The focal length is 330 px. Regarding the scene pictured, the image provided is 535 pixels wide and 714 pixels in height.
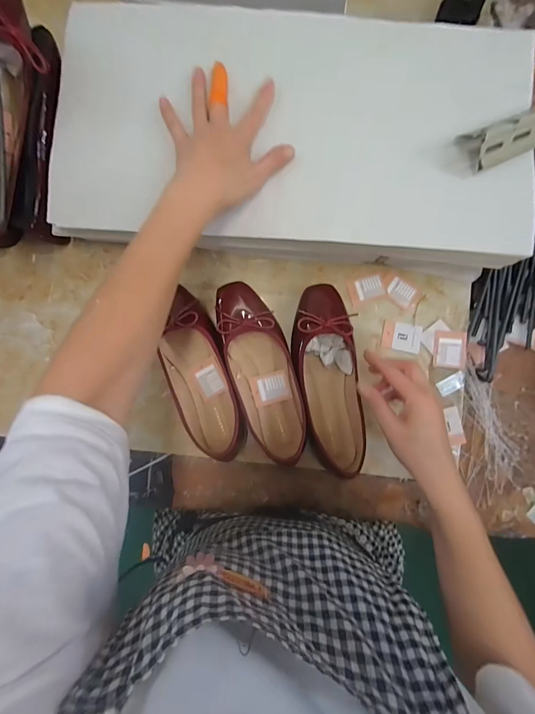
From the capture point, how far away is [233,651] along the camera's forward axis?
200mm

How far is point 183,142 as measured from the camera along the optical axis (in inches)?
13.76

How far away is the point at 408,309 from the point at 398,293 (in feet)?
0.084

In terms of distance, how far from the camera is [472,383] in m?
0.452

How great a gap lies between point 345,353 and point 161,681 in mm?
348

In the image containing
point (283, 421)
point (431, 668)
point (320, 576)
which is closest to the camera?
point (431, 668)

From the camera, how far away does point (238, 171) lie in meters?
0.337

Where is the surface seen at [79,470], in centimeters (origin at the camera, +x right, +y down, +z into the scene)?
(-12.8, 7.7, 22.6)

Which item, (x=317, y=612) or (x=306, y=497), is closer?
(x=317, y=612)

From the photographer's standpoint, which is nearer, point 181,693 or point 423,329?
point 181,693

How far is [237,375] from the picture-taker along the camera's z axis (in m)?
0.429

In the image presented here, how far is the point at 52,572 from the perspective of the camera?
18.8 cm

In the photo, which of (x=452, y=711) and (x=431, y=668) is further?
(x=431, y=668)

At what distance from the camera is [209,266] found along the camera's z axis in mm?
457

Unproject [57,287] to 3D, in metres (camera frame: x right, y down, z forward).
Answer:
(-0.288, -0.095, 0.455)

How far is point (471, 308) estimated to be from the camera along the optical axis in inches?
18.17

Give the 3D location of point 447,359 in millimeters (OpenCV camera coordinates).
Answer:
(242, 3, 448)

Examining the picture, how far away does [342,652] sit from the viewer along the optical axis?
0.715 feet

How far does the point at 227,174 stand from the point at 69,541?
329 millimetres

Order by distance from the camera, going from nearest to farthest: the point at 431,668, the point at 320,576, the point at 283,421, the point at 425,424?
1. the point at 431,668
2. the point at 320,576
3. the point at 425,424
4. the point at 283,421

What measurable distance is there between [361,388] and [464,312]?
0.684 feet

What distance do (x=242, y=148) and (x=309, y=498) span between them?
42.6cm

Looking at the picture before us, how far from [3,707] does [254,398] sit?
1.039ft
